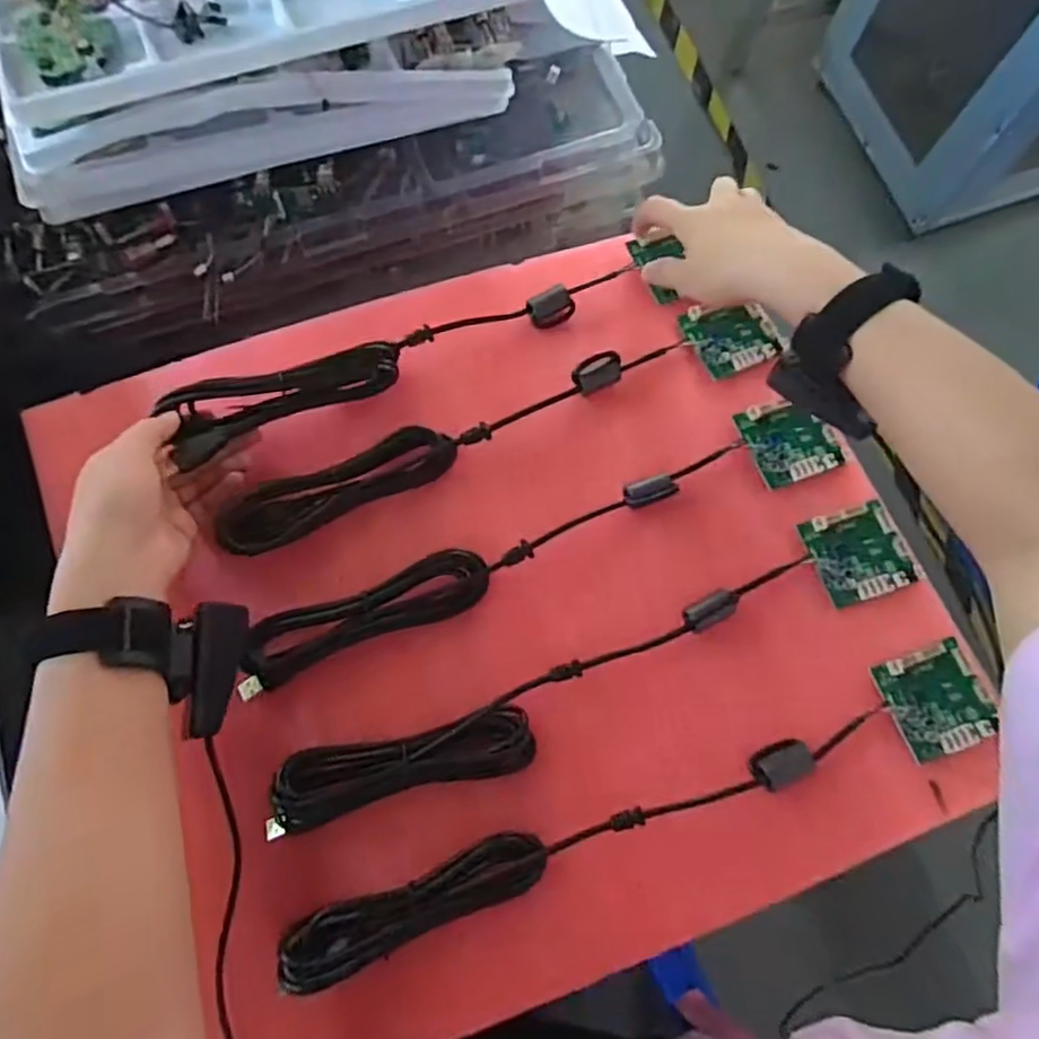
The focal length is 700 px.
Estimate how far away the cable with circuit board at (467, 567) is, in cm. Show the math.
Edge pixels: (249, 657), (826, 428)
Real span ~ 38.6 cm
Apparent span = sqrt((826 - 249)**2 + (657 - 428)**2) = 621 px
Distance = focal length * real span / apparent span = 700 * 38.6 / 621 = 43.5 cm
